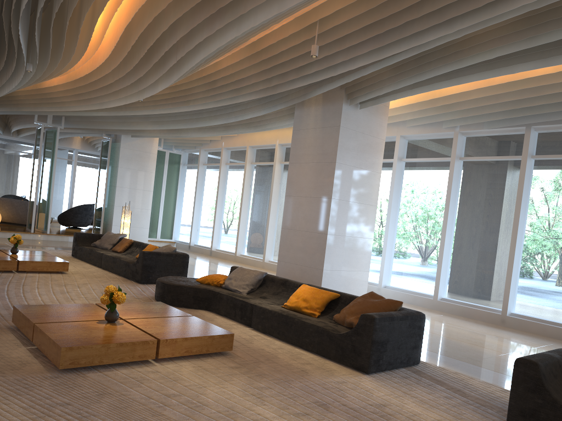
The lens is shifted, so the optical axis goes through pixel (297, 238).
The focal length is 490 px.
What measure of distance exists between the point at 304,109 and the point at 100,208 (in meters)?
9.60

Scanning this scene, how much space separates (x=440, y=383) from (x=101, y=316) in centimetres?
340

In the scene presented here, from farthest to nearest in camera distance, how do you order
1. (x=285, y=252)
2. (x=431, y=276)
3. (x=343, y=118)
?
(x=431, y=276)
(x=285, y=252)
(x=343, y=118)

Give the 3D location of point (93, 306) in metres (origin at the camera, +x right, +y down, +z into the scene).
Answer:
(-2.21, 0.74, 5.27)

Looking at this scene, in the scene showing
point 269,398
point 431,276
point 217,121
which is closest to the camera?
point 269,398

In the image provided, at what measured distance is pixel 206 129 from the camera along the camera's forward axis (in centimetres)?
1327

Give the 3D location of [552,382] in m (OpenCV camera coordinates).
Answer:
(1.86, 1.05, 3.56)

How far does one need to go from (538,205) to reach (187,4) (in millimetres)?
6452

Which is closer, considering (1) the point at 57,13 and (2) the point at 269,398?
(2) the point at 269,398

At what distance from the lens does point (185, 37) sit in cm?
695

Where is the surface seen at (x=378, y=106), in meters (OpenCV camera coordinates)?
(1.48, -2.43, 8.96)

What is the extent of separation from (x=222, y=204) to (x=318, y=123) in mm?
7522

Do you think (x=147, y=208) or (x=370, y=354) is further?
(x=147, y=208)

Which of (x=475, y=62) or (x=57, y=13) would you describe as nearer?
(x=475, y=62)

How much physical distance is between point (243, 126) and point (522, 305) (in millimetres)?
7495

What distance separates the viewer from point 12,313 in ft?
16.1

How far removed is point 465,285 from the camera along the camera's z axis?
932 centimetres

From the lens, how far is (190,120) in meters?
12.3

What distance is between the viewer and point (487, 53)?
18.4ft

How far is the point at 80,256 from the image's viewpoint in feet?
35.1

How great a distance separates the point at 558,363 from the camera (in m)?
3.74

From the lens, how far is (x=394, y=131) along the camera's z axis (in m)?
10.5

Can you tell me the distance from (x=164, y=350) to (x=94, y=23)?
5.55m
